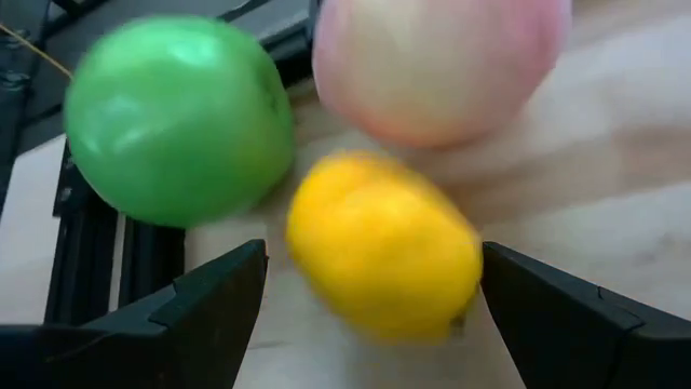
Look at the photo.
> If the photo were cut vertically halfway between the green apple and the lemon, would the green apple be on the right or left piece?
Left.
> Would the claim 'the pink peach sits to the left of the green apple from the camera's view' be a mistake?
Yes.
